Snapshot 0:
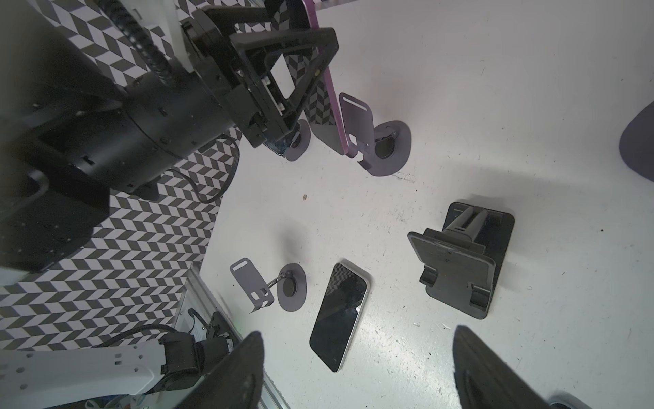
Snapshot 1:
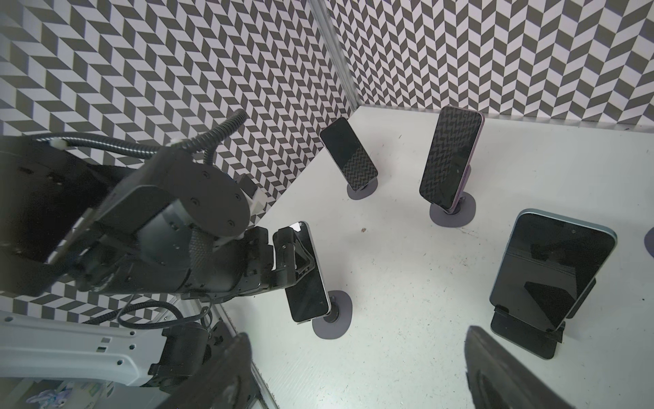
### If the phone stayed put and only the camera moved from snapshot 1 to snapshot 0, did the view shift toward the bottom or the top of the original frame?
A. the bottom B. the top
B. the top

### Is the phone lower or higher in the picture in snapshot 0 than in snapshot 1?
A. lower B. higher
A. lower

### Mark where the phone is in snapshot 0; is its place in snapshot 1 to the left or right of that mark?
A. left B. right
B. right

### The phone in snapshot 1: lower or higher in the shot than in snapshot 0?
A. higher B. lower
A. higher

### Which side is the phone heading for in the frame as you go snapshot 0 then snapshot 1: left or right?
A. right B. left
A. right

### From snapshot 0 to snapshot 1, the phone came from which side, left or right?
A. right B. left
B. left

